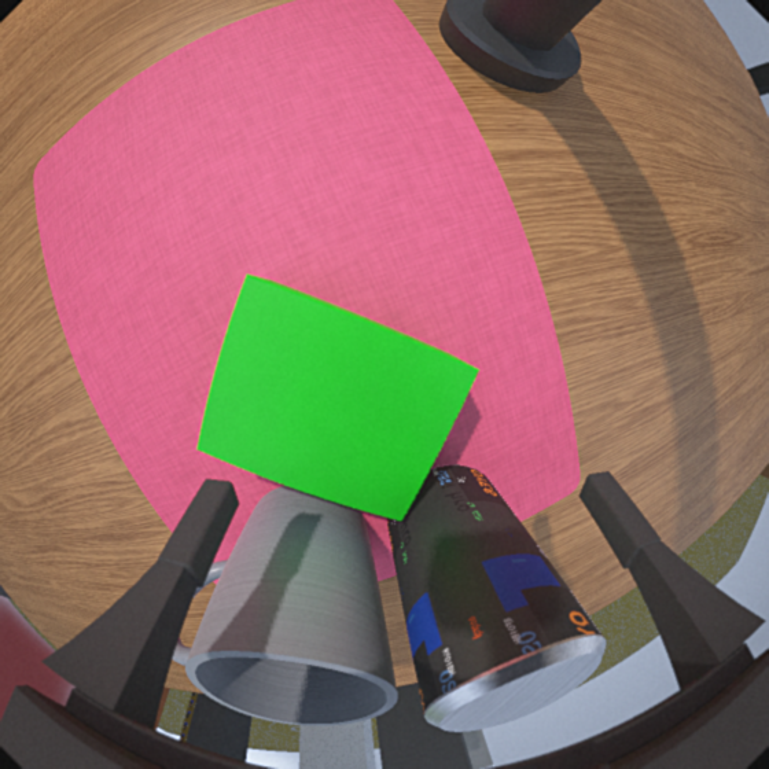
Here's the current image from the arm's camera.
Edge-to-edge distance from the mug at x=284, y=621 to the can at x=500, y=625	0.3 in
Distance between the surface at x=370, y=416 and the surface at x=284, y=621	3.1 in
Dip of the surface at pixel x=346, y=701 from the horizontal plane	90 degrees
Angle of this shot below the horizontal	74 degrees
